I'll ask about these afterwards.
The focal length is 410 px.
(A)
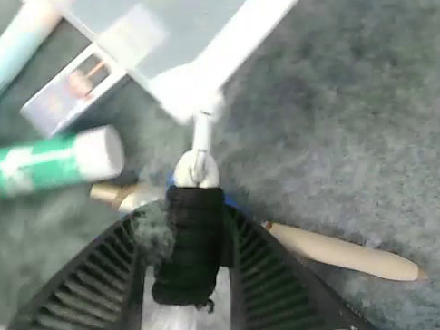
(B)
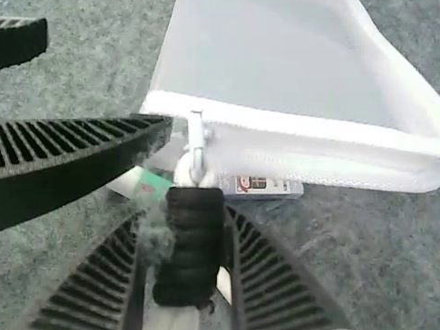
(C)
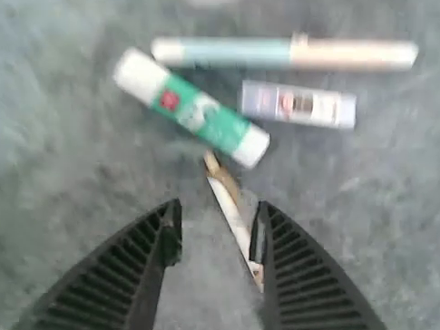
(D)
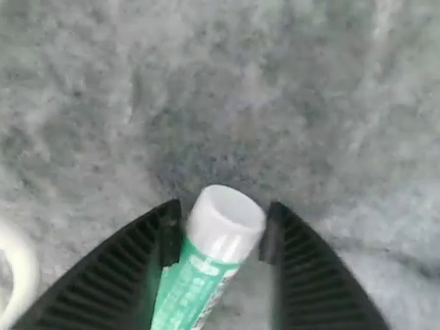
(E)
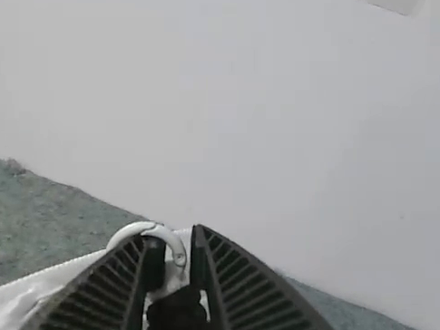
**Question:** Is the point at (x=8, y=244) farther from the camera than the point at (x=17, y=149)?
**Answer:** nope

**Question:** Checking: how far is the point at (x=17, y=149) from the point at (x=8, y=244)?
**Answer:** The distance from the point at (x=17, y=149) to the point at (x=8, y=244) is 18.1cm.

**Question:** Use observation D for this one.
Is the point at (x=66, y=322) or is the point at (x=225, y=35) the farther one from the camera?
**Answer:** Ranking the point at (x=66, y=322) and the point at (x=225, y=35) by depth, the farther comes out as the point at (x=225, y=35).

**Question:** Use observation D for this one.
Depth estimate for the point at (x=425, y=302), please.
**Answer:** As far as I can tell, the point at (x=425, y=302) is 13.8cm from the camera.

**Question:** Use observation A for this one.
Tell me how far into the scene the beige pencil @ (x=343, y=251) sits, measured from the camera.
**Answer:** The camera sees the beige pencil @ (x=343, y=251) at a depth of 17.3cm.

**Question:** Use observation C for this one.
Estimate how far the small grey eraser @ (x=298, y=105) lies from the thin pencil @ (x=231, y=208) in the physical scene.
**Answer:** The direct distance between the thin pencil @ (x=231, y=208) and the small grey eraser @ (x=298, y=105) works out to 6.2cm.

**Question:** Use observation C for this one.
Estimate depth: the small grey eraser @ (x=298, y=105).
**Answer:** The small grey eraser @ (x=298, y=105) is at a depth of 20.5cm.

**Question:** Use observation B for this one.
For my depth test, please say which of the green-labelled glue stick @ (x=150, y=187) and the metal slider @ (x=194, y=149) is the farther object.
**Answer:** Of the green-labelled glue stick @ (x=150, y=187) and the metal slider @ (x=194, y=149), the one farther from the camera is the green-labelled glue stick.

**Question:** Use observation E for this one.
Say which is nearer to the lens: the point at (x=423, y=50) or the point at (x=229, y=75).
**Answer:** Between the point at (x=423, y=50) and the point at (x=229, y=75), the lens is nearest to the point at (x=423, y=50).

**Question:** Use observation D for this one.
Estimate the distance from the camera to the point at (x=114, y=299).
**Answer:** The camera is separated from the point at (x=114, y=299) by 9.5cm.

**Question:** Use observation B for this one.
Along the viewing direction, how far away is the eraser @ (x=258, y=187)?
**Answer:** From where the picture was taken, the eraser @ (x=258, y=187) is about 25.0cm away.

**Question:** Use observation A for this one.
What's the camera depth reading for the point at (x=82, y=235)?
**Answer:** The point at (x=82, y=235) lies at roughly 18.7cm from the camera.

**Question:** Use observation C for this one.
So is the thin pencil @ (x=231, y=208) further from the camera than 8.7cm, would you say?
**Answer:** yep

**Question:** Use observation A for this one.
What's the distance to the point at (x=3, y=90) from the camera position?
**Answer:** The distance between the lens and the point at (x=3, y=90) is 16.8cm.

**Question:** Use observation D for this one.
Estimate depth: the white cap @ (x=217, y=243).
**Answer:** The depth at the white cap @ (x=217, y=243) is 12.0cm.

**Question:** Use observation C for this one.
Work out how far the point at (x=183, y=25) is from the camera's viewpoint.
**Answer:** The camera sees the point at (x=183, y=25) at a depth of 21.7cm.

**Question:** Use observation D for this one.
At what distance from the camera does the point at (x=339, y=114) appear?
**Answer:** Seen from the camera, the point at (x=339, y=114) lies at a depth of 11.6cm.

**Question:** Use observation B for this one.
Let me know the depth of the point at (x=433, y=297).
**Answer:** The point at (x=433, y=297) lies at roughly 25.2cm from the camera.

